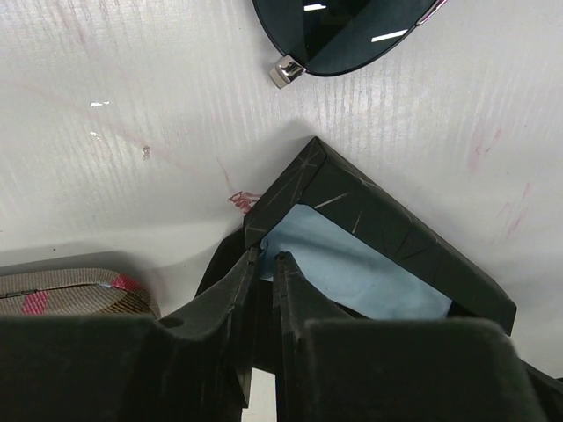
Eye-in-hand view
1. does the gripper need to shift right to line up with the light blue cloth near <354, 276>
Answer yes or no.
yes
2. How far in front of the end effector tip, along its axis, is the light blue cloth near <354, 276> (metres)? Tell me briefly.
0.010 m more.
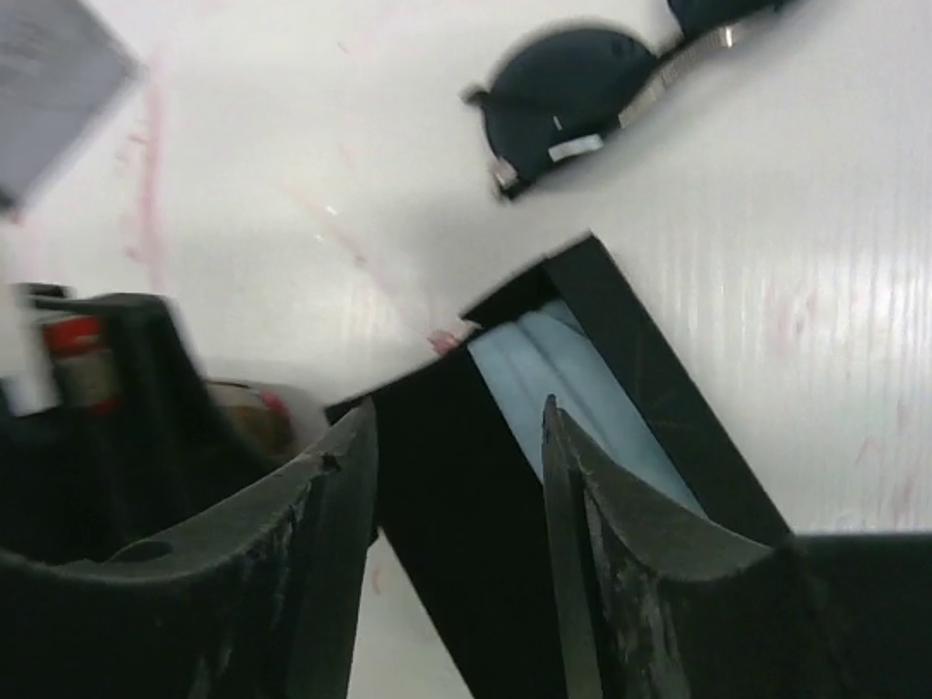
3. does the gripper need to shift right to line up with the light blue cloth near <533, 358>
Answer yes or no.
yes
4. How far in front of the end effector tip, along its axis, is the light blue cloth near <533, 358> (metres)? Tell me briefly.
0.058 m more.
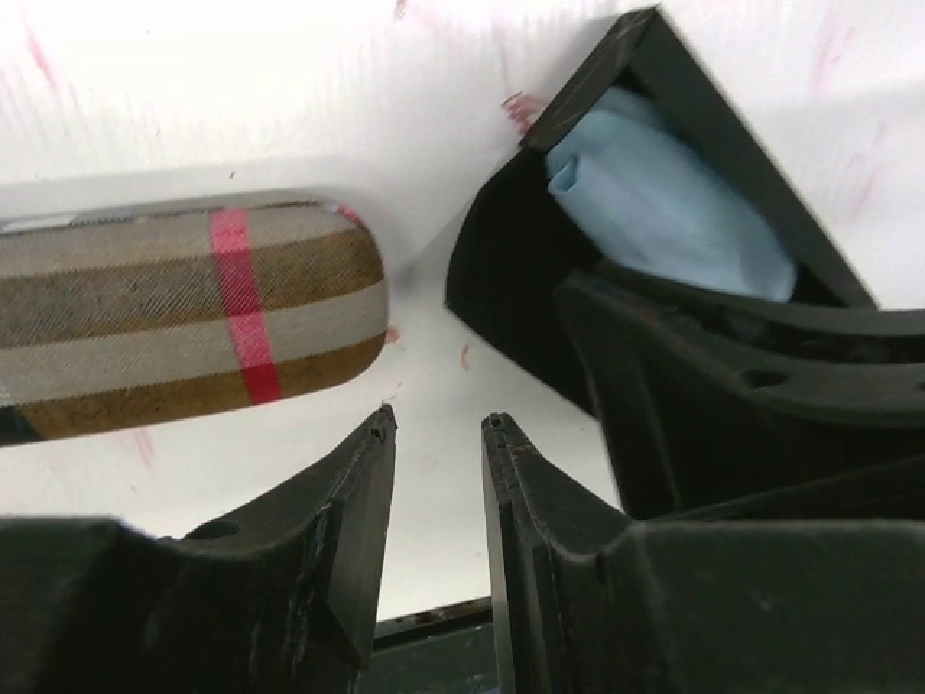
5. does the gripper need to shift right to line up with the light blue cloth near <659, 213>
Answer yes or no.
yes
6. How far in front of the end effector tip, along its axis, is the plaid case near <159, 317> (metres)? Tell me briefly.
0.023 m more.
